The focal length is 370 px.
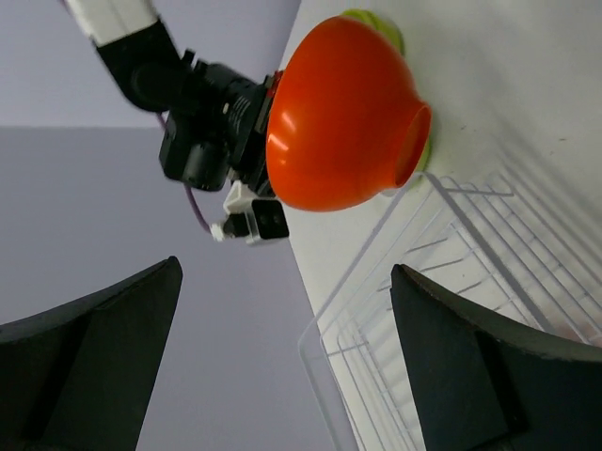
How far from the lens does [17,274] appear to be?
25.12 inches

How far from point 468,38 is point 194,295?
0.621 meters

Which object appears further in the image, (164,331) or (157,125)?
(157,125)

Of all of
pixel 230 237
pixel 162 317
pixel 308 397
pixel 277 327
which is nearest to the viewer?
pixel 162 317

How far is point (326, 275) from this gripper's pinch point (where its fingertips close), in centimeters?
58.7

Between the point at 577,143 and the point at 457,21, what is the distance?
19.2cm

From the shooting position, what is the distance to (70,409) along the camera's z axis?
8.1 centimetres

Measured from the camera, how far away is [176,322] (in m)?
0.694

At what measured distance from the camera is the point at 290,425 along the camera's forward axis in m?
0.674

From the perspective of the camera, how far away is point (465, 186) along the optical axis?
42.0 centimetres

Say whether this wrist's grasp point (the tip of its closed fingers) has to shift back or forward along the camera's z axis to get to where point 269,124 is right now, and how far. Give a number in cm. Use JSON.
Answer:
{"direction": "forward", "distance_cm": 2.7}

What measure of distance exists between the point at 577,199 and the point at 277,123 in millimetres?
292

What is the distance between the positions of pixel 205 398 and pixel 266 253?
0.327m

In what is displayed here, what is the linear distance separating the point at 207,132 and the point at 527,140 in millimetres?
307

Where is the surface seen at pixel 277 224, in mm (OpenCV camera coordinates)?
(-21, -4, 360)

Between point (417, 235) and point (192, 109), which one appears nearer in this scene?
point (192, 109)

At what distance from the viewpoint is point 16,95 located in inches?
28.88

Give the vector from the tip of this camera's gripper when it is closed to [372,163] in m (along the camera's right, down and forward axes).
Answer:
(0.042, -0.049, 0.033)

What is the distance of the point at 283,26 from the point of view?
0.793 metres

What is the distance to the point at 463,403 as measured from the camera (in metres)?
0.083

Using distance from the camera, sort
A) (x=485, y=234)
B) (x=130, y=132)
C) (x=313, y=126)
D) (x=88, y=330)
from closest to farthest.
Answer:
1. (x=88, y=330)
2. (x=313, y=126)
3. (x=485, y=234)
4. (x=130, y=132)

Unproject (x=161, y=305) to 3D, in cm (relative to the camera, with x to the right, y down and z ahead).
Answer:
(-5.0, 2.8, 13.1)

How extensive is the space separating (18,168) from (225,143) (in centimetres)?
63.1

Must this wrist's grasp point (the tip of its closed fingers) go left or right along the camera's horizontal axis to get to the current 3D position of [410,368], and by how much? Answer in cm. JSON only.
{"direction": "right", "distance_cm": 4.3}

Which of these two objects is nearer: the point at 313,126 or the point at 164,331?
the point at 164,331

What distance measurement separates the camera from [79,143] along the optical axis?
819 mm

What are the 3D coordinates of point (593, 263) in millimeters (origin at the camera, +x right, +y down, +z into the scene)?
(251, 31, 312)
